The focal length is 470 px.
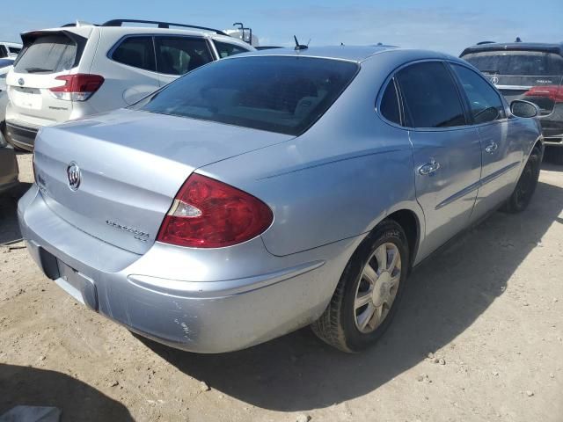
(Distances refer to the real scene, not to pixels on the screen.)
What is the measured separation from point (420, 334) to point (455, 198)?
86cm

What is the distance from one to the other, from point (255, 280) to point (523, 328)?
197 centimetres

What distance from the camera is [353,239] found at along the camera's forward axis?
2.07m

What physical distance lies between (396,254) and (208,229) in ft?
4.06

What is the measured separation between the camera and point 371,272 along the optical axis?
2387mm

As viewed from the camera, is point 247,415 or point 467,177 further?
point 467,177

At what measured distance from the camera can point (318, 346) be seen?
102 inches

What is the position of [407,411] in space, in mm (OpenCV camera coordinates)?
(574, 909, 2158)

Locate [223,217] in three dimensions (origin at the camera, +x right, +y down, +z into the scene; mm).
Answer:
(-206, 24, 1695)

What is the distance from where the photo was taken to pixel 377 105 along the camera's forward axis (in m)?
2.43

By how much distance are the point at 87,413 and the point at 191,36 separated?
5.18 meters

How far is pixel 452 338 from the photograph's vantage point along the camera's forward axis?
8.93ft

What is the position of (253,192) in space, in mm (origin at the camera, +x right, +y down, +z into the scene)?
(-100, -65, 1717)

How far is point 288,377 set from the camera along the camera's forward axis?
235cm

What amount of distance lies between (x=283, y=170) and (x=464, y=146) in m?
1.65

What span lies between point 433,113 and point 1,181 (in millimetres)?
3457

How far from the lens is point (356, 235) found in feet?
6.85

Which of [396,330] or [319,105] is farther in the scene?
[396,330]

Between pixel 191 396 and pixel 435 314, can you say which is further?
pixel 435 314

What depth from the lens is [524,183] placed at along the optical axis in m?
4.79

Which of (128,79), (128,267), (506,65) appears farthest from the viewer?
(506,65)

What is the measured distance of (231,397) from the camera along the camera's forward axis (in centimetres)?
219

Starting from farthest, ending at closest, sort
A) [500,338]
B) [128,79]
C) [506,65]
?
[506,65] > [128,79] > [500,338]
